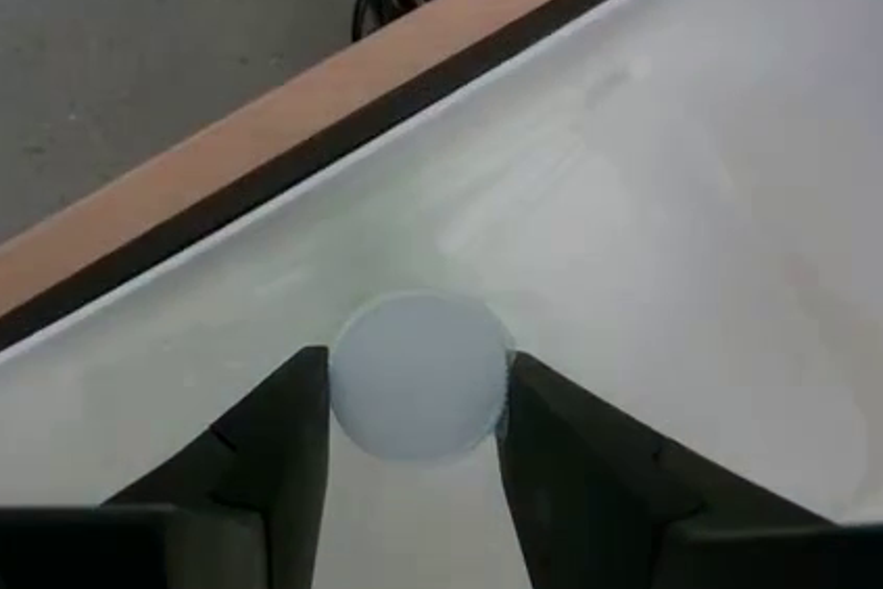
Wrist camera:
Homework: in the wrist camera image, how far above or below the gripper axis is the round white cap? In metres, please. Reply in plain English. From the hand camera's perspective, the round white cap is offset from the gripper centerline by 0.008 m up.
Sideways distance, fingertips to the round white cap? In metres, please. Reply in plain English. The lateral shift required before the jaws line up with the round white cap is 0.002 m to the left.
